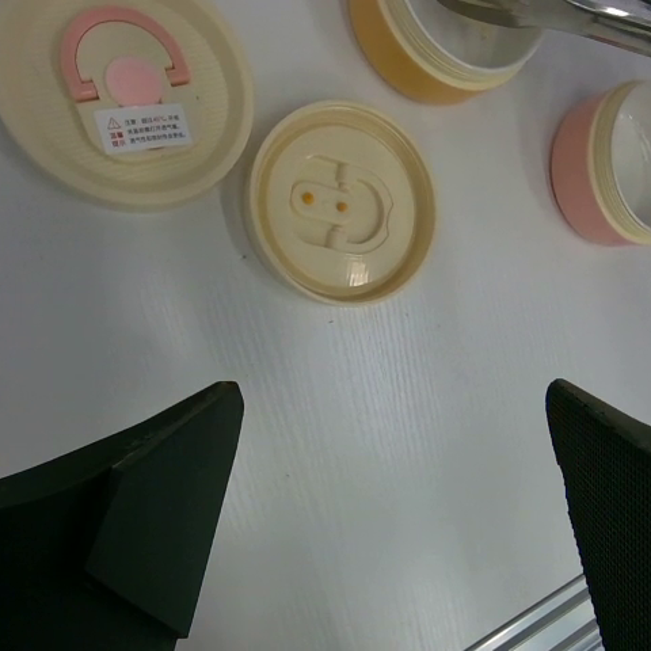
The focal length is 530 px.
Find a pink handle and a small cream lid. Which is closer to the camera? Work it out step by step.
Pink handle: pixel (82, 88), depth: about 23.8 cm
Small cream lid: pixel (341, 216), depth: about 31.1 cm
Depths: 23.8 < 31.1
Answer: pink handle
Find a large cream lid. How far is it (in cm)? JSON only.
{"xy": [126, 95], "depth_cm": 24.5}
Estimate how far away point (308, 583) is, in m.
0.314
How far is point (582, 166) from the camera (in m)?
0.360
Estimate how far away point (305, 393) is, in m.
0.309
